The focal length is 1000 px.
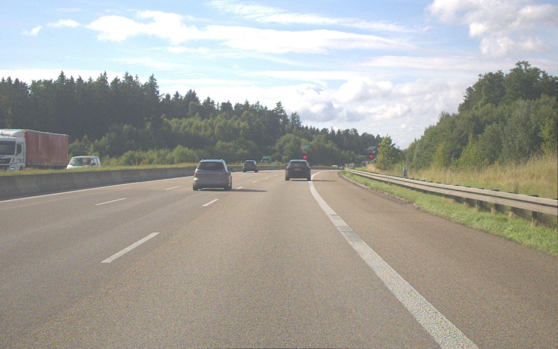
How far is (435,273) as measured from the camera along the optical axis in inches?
522

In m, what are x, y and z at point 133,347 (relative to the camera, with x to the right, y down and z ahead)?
(-1.16, 1.41, 8.05)

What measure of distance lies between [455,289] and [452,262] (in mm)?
3189

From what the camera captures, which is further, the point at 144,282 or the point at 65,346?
the point at 144,282

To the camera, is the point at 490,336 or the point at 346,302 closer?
the point at 490,336

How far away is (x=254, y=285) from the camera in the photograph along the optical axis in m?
12.0

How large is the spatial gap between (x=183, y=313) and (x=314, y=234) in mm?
10311

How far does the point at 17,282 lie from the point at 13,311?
8.22ft

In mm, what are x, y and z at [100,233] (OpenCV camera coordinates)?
(-3525, 1236, 19811)

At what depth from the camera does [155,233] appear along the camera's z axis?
19.9m

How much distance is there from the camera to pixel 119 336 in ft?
27.9

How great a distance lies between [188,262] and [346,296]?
4059 millimetres

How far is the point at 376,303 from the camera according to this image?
10.4 metres

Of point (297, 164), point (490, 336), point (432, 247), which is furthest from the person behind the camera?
point (297, 164)

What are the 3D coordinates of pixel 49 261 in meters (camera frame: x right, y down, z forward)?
(-3.31, 1.31, 14.51)

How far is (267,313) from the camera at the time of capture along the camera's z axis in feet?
32.0

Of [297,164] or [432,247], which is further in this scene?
[297,164]

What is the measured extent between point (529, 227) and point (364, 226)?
12.6 ft

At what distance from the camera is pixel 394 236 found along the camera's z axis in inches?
772

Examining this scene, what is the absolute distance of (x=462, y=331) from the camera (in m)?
8.88

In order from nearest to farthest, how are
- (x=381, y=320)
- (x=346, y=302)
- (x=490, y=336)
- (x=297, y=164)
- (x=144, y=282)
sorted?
(x=490, y=336), (x=381, y=320), (x=346, y=302), (x=144, y=282), (x=297, y=164)

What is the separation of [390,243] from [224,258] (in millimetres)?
3966

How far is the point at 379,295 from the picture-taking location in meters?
11.2
